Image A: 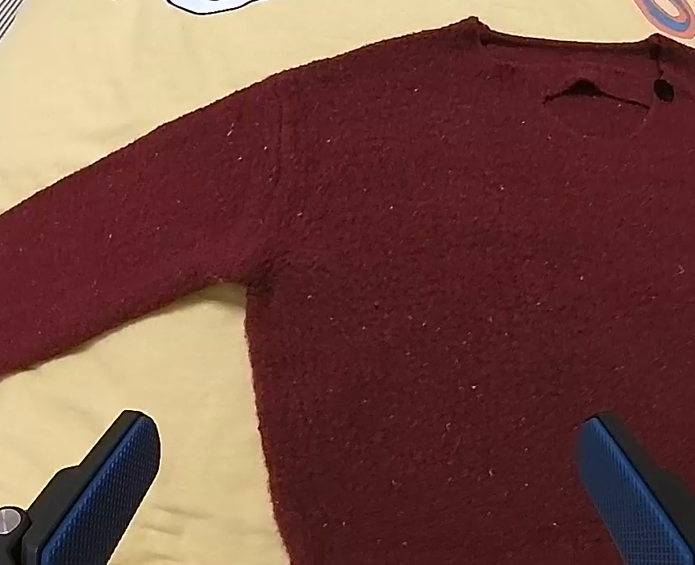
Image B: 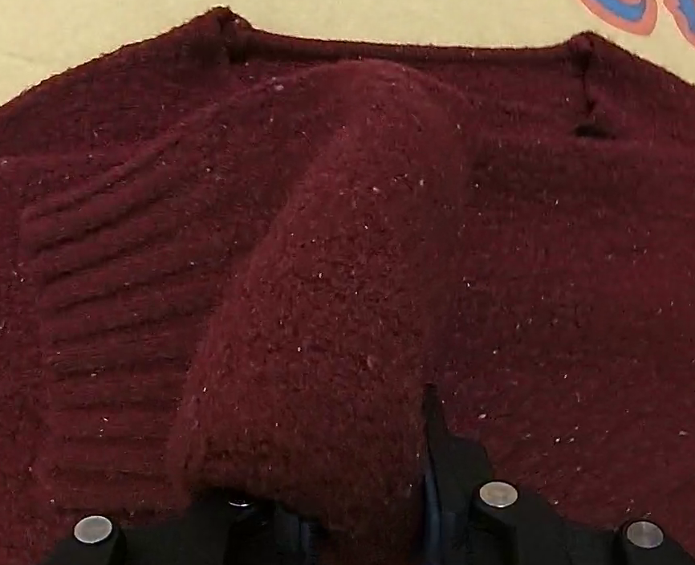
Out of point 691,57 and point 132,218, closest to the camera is point 132,218.
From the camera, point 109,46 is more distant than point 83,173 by 0.03m.
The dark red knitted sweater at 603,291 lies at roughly 0.16m from the camera.
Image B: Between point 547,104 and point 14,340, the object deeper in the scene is point 547,104.
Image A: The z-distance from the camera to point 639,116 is 0.33m.
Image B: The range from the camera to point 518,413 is 0.14m.
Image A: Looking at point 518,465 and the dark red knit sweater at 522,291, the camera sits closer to point 518,465.
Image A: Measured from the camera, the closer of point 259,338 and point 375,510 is point 375,510.
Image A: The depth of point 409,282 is 0.30m.
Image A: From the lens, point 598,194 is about 0.31m away.
